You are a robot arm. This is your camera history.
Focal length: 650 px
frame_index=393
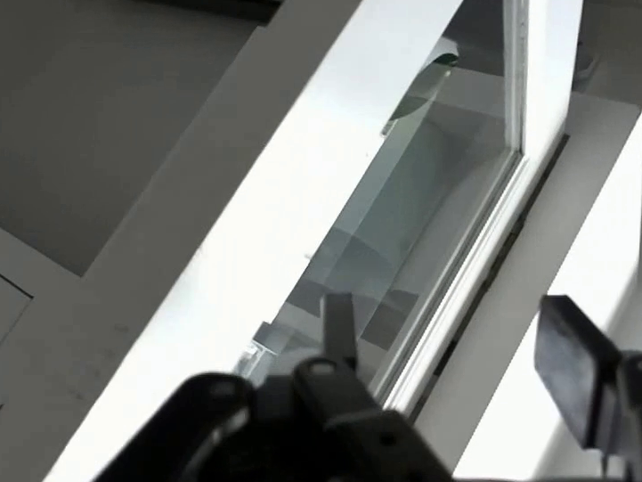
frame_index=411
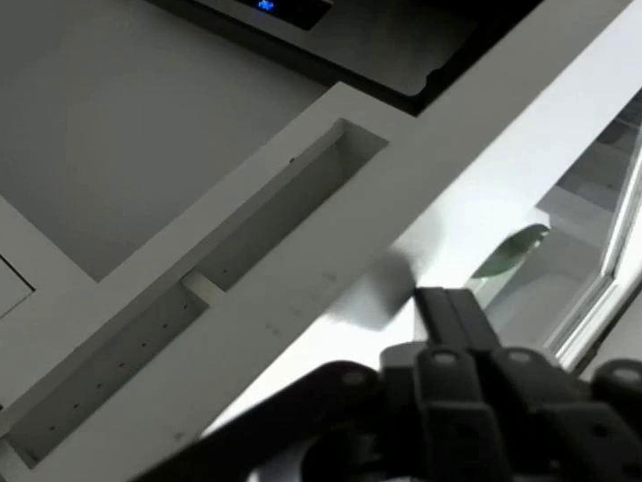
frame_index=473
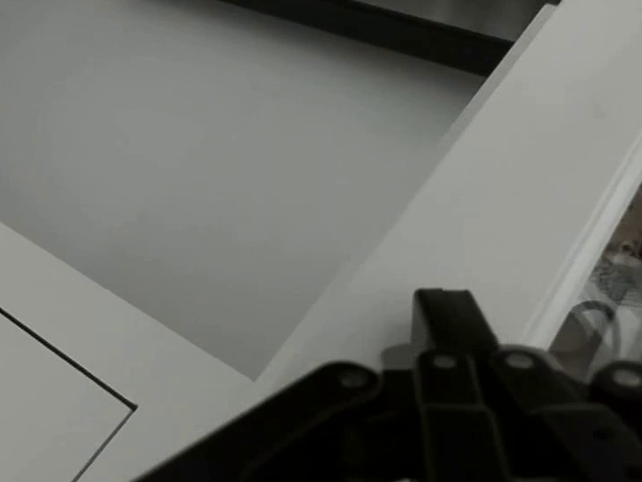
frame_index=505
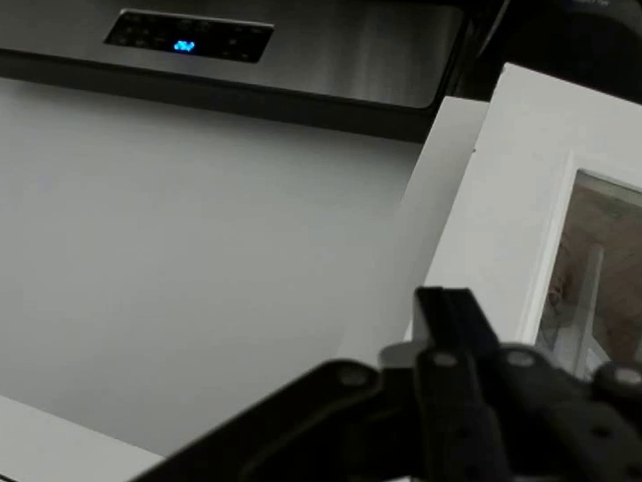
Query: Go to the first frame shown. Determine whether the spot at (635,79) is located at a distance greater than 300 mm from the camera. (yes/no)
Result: yes
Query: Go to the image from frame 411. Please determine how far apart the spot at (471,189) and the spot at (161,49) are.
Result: approximately 1238 mm
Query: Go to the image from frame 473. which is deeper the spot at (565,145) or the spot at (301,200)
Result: the spot at (301,200)
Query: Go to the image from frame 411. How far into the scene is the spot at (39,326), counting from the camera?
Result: approximately 531 mm
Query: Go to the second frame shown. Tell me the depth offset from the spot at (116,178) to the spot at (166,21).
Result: approximately 192 mm
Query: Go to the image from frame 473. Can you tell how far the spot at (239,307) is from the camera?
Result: approximately 757 mm
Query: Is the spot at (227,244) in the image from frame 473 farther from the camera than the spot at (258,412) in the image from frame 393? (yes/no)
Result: yes
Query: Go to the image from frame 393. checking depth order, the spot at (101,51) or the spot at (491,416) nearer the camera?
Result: the spot at (491,416)
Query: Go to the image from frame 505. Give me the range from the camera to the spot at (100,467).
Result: approximately 346 mm
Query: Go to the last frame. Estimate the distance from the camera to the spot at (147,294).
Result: approximately 848 mm
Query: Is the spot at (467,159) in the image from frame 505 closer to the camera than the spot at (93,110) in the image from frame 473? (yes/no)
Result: yes
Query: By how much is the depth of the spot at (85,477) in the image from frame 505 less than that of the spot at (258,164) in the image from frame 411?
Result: 265 mm
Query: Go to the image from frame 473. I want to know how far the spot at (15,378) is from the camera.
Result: approximately 318 mm
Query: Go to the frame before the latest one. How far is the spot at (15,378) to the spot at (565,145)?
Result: approximately 270 mm
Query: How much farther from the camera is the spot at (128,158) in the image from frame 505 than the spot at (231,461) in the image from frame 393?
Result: 860 mm
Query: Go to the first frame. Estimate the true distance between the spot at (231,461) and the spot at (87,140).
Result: approximately 1250 mm
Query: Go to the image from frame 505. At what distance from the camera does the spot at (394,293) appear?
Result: approximately 382 mm
